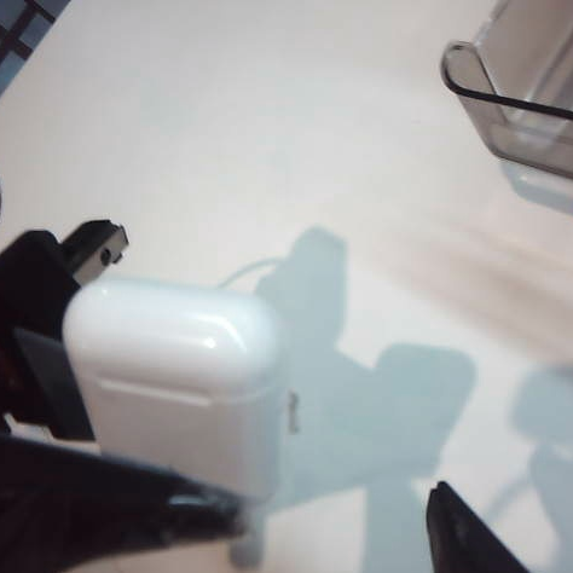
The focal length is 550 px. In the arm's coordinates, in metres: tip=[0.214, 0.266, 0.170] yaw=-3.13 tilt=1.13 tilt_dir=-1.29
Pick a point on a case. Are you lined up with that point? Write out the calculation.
Case: pixel (180, 357)
Spot straight below the gripper: (470, 558)
Gap right in the image: about -0.005 m
Gap up in the image: about 0.021 m
Image right, in the arm's axes = (cos(yaw), sin(yaw)) = (cos(-3.13), sin(-3.13)) = (-1.000, -0.012)
Image up, in the arm's axes = (-sin(yaw), cos(yaw)) = (0.012, -1.000)
Move = gap right * image right + gap up * image up = -0.005 * (-1.000, -0.012) + 0.021 * (0.012, -1.000) = (0.005, -0.021) m
New position = tip + move = (0.214, 0.266) + (0.005, -0.021) = (0.219, 0.245) m
Length of the move = sqrt(0.005^2 + (-0.021)^2) = 0.022 m
Lined up (within 0.02 m)? 0.022 >= 0.02, so no
